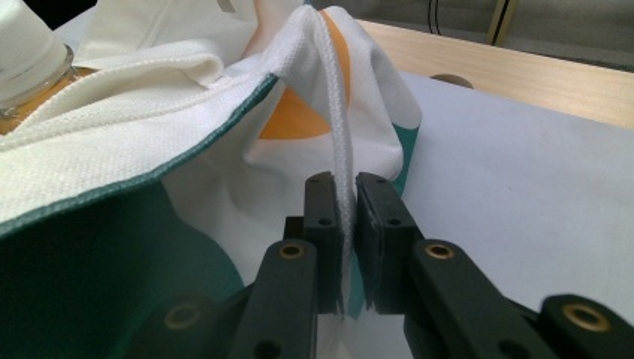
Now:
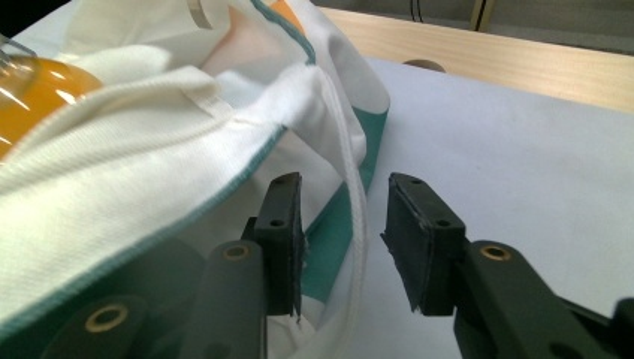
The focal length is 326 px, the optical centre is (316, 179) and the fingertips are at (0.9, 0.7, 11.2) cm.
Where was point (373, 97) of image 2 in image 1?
[406, 112]
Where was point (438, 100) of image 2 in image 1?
[468, 117]
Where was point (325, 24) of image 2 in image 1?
[364, 37]
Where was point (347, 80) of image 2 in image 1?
[386, 94]
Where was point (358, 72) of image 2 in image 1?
[394, 86]
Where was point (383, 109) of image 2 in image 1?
[415, 125]
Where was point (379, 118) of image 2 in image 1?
[411, 133]
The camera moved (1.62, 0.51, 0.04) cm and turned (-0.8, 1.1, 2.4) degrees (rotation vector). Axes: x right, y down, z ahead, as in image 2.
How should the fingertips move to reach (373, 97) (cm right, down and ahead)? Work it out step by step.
Same point in image 1: (406, 112)
Lens distortion: small
With the camera's turn undone = (406, 112) rotated by (0.8, -1.1, -2.4) degrees = (397, 104)
Shift in x = 397 - 373 = 24 px
Pixels from centre = 397 - 316 = 81 px
Depth = (focal length * move right - pixels from centre * move ahead) / shift = (326 * 1.62 - 81 * 0.04) / 24 = (528.12 - 3.24) / 24 = 524.88 / 24 = 21.9 cm
Right of the camera = (x - centre x) * depth / focal length = (373 - 316) * 21.9 / 326 = 3.8 cm
Down from the camera = (y - centre y) * depth / focal length = (97 - 179) * 21.9 / 326 = -5.5 cm
Offset = (right, down, depth) - fingertips = (3.8, -5.5, 21.9) - (0.9, 0.7, 11.2) = (2.9, -6.2, 10.7) cm
Would closing now pinch that exact spot? no
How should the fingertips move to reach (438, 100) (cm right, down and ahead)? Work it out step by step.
Same point in image 1: (468, 117)
Lens distortion: small
With the camera's turn undone = (468, 117) rotated by (0.8, -1.1, -2.4) degrees = (458, 107)
Shift in x = 458 - 438 = 20 px
Pixels from centre = 458 - 316 = 142 px
Depth = (focal length * move right - pixels from centre * move ahead) / shift = (326 * 1.62 - 142 * 0.04) / 20 = (528.12 - 5.68) / 20 = 522.44 / 20 = 26.1 cm
Right of the camera = (x - centre x) * depth / focal length = (438 - 316) * 26.1 / 326 = 9.8 cm
Down from the camera = (y - centre y) * depth / focal length = (100 - 179) * 26.1 / 326 = -6.3 cm
Offset = (right, down, depth) - fingertips = (9.8, -6.3, 26.1) - (0.9, 0.7, 11.2) = (8.9, -7.0, 14.9) cm
Would closing now pinch that exact spot? no
